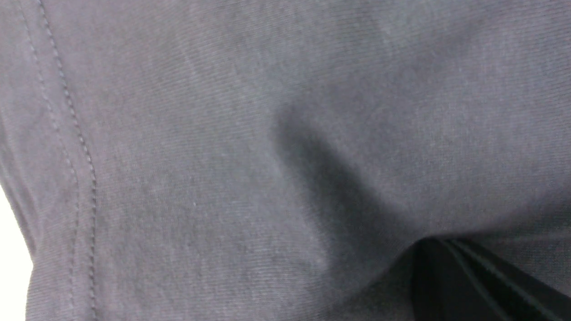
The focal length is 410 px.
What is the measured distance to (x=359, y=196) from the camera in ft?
0.332

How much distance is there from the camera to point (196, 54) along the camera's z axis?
0.104 meters

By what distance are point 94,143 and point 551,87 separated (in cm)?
11.4

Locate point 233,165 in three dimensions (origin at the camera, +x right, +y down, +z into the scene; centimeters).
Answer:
(-1.3, 0.1, 10.4)

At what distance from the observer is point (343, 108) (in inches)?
3.91

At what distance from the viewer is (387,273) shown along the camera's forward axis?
10.3 cm

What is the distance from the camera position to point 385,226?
0.101m

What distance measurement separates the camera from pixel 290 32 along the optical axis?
0.099m

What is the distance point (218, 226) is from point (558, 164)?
0.081m

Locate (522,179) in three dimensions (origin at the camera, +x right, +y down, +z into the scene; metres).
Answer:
(0.054, 0.004, 0.093)

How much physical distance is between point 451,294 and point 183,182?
2.68 inches

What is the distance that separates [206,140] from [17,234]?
0.215ft

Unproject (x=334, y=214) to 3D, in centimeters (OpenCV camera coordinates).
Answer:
(1.2, 1.3, 10.1)

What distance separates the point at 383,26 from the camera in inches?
3.75

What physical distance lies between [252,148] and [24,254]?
0.077 m

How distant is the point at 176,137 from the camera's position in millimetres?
106

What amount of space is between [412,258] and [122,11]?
99 millimetres

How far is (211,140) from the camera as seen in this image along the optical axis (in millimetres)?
104
